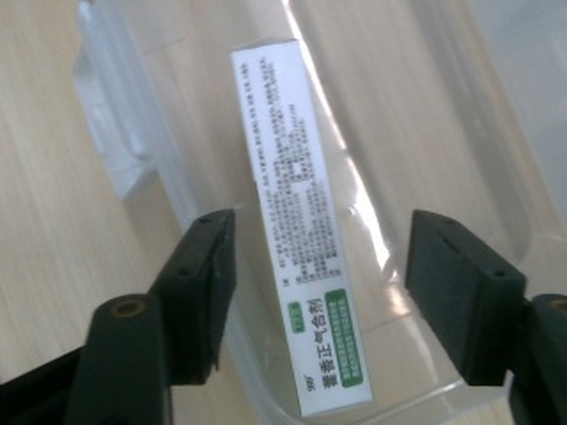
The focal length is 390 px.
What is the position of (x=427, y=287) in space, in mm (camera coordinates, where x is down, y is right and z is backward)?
(18, 35, -92)

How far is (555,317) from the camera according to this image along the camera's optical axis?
6.4 cm

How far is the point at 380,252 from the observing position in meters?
0.243

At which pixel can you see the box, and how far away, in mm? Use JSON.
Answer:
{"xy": [302, 231], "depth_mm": 145}

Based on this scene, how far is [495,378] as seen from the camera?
75 mm

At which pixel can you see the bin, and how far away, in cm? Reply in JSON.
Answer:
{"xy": [459, 114], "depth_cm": 24.6}

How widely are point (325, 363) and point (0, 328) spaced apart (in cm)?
21.2

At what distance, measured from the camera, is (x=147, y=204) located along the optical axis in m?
0.240

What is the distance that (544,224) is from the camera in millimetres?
246

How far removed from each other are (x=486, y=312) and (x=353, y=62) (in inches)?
8.18

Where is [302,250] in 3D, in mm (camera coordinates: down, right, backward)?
(14, 7, -145)

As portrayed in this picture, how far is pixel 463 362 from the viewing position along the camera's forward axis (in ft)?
0.251

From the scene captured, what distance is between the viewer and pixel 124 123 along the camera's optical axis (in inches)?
5.69

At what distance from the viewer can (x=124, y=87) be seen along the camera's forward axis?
143mm

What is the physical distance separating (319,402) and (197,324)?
0.093 metres
